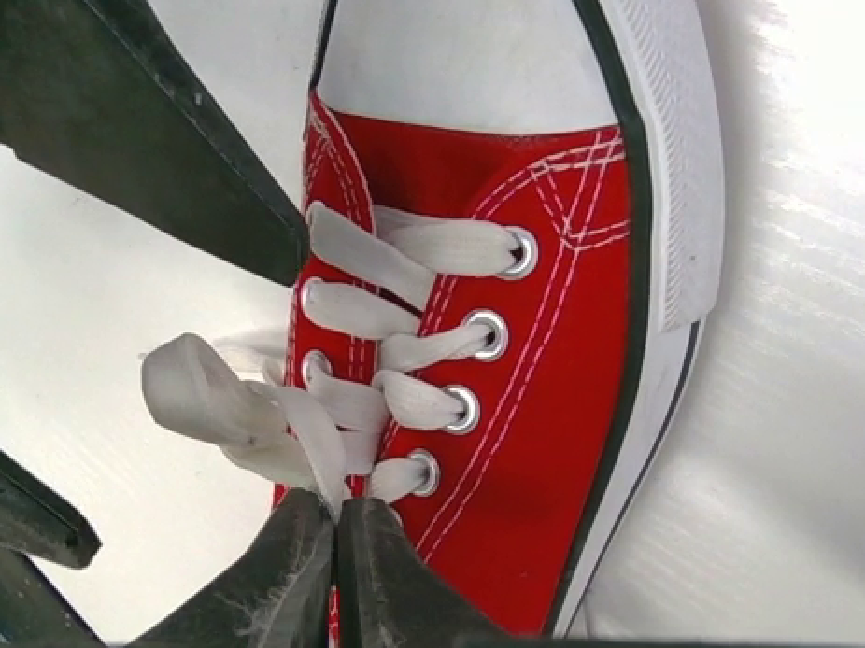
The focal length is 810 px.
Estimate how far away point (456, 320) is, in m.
0.160
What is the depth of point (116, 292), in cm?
30.5
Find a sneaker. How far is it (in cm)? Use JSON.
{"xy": [467, 394], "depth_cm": 15.9}
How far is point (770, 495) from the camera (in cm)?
17.2
